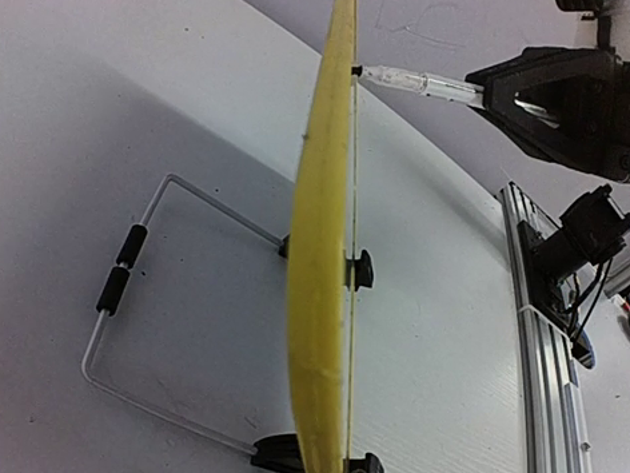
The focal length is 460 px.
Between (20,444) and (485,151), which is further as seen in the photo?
(485,151)

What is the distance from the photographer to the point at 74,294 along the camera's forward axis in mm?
221

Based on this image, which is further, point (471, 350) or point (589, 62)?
point (471, 350)

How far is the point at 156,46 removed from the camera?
42.2 centimetres

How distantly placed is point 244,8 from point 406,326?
20.68 inches

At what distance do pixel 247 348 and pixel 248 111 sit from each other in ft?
0.84

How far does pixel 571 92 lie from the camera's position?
206 millimetres

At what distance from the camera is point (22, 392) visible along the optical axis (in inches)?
6.82

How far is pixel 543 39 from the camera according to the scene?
1.913 feet

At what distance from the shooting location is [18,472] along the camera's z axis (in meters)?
0.15

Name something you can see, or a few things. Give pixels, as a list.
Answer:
- wire stand (114,290)

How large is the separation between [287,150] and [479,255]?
0.879 feet

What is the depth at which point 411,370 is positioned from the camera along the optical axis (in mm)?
332

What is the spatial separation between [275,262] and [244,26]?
405 millimetres

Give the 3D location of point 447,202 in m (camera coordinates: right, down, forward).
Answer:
(0.172, -0.045, 0.571)

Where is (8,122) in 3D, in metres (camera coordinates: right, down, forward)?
(-0.212, -0.081, 0.260)

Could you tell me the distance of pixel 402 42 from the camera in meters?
0.66
